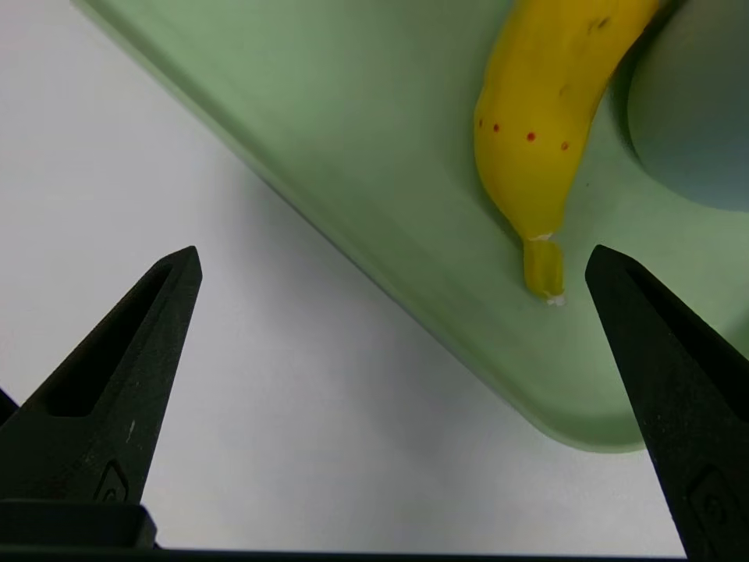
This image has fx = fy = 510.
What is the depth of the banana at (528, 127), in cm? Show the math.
True span ≈ 3.3 cm
Opposite edges: (474, 110), (584, 145)
Span in the image = √((584 − 474)² + (145 − 110)²) = 115 px
Distance from the camera = focal length × true span / span in the image = 510 × 3.3 / 115 = 14.6 cm
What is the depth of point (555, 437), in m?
0.18
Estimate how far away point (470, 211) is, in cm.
17.5
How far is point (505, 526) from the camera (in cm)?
18.5
